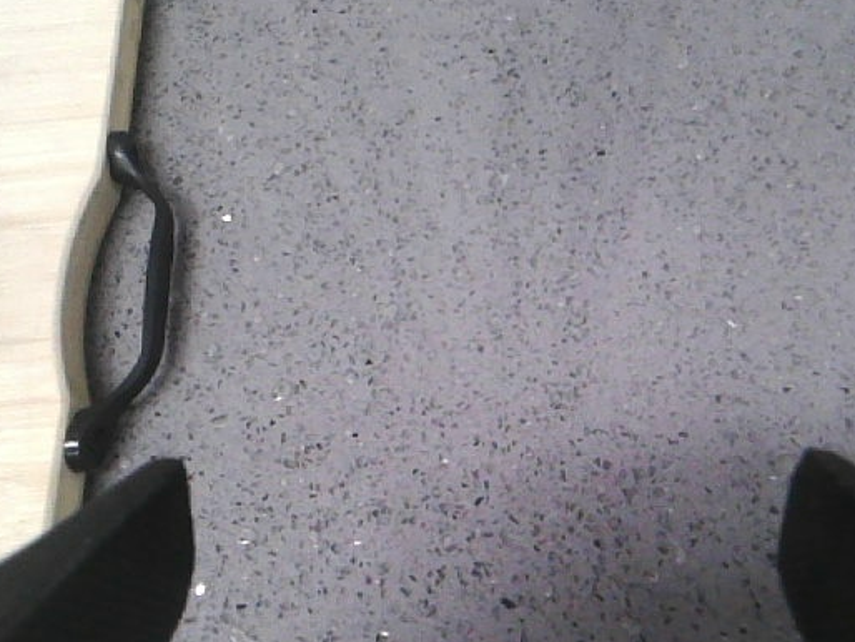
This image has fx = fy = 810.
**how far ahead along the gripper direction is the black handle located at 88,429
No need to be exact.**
To be level with the black handle located at 88,429, the gripper must still advance 11 centimetres.

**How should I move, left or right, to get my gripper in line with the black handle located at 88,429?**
With the gripper as reference, the black handle located at 88,429 sits to the left.

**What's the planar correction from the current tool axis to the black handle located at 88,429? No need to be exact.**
To center the black handle located at 88,429 on the tool axis, the gripper moves 12 centimetres to the left and 5 centimetres down.

